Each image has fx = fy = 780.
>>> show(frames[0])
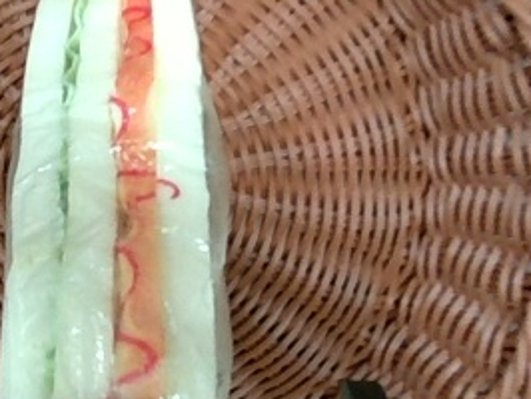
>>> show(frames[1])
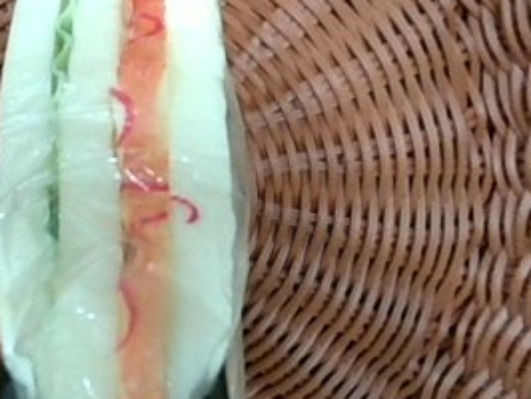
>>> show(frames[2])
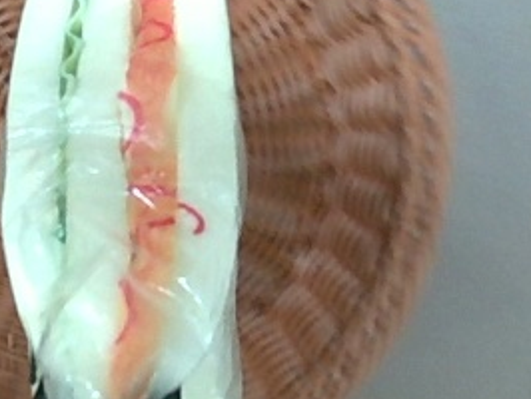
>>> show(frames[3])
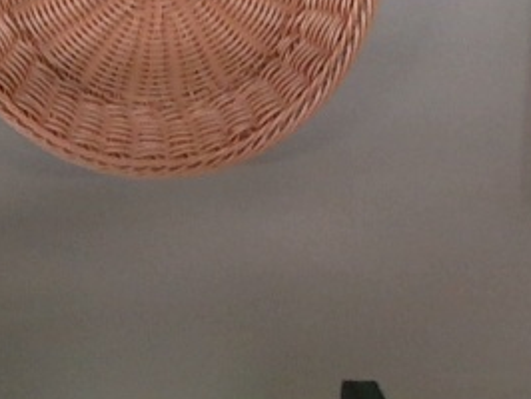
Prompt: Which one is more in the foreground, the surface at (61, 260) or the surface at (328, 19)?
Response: surface at (328, 19)

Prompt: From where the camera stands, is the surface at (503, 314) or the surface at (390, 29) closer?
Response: surface at (390, 29)

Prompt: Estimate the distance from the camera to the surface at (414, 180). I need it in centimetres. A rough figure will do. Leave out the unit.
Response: 63

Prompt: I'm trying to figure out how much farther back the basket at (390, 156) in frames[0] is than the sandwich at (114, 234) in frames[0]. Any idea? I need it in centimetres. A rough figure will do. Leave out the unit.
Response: 9

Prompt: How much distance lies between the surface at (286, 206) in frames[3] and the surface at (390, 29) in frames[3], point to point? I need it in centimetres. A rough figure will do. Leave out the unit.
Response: 16

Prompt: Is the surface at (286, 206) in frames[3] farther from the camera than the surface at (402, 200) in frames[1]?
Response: yes

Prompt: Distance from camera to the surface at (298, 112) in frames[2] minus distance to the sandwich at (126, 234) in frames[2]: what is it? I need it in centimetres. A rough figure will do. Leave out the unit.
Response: 17

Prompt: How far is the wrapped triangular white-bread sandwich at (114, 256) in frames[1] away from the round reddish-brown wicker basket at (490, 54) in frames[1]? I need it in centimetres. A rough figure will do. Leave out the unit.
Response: 13

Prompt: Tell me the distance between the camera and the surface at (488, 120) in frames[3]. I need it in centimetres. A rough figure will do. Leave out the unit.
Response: 62

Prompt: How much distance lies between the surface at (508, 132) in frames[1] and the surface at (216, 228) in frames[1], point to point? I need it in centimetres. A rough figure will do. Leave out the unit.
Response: 11

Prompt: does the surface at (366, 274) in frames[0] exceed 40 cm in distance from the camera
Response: no

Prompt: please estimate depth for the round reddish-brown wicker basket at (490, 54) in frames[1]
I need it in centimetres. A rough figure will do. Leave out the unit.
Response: 22

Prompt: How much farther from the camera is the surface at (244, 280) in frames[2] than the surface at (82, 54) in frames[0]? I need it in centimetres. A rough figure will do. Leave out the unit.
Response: 13

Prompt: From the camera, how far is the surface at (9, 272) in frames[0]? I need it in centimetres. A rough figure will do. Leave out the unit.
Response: 18

